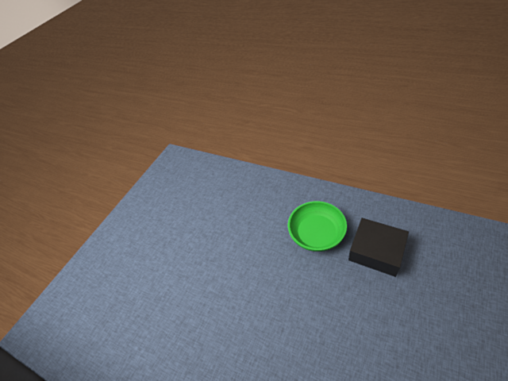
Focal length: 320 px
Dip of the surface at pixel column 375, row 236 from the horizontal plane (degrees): 0
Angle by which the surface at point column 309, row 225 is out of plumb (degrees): 90
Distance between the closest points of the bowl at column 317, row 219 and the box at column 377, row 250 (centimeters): 2.1
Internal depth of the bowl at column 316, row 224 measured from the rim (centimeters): 2.7
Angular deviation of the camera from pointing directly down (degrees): 40
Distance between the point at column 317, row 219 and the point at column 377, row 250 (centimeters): 16.1
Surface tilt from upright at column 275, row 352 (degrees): 90
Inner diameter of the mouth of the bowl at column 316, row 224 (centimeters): 12.3
